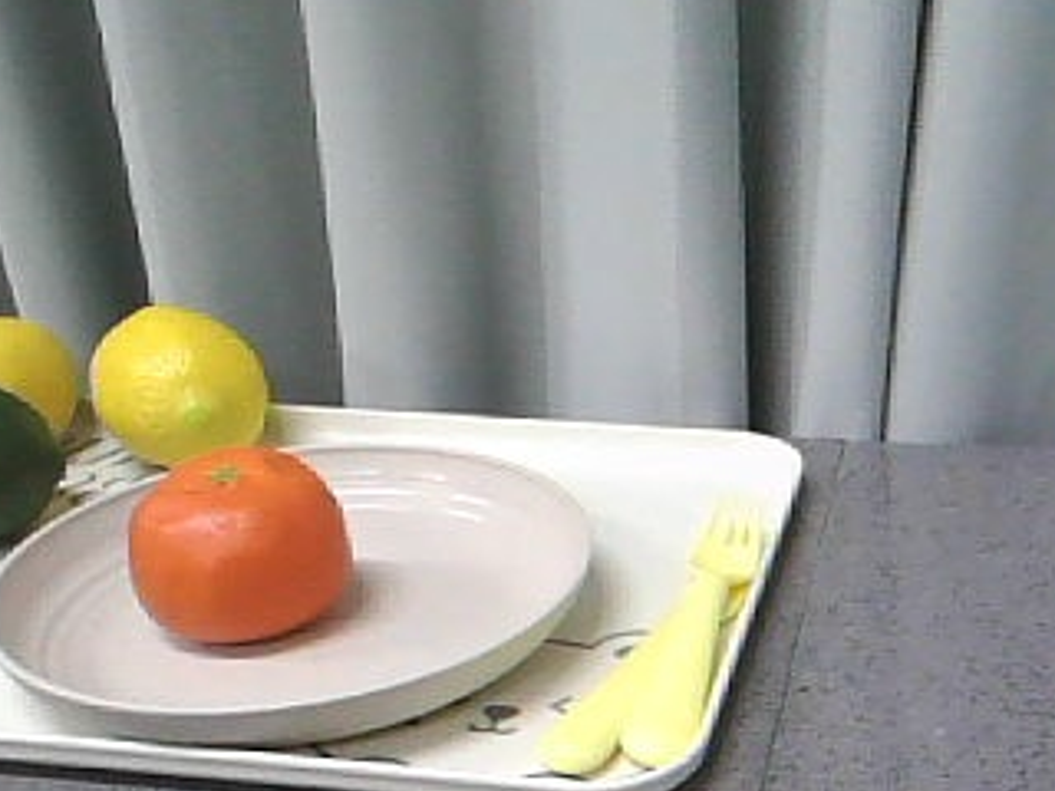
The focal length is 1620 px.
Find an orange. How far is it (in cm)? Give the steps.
Location: (235, 538)
Opposite edges: (128, 563), (343, 527)
Size in pixels = √((343 − 128)² + (563 − 527)²) = 218 px
Real size ≈ 6.8 cm
Distance from the camera = focal length × real size ÷ size in pixels = 1620 × 6.8 ÷ 218 = 50.5 cm
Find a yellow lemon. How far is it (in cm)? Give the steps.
Location: (179, 377)
Opposite edges: (93, 402), (259, 359)
Size in pixels = √((259 − 93)² + (402 − 359)²) = 171 px
Real size ≈ 6.6 cm
Distance from the camera = focal length × real size ÷ size in pixels = 1620 × 6.6 ÷ 171 = 62.5 cm
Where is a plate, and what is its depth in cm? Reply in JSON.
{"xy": [469, 548], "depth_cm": 61.5}
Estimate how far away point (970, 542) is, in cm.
61.6
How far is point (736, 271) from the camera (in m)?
0.699
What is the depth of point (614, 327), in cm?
71.4
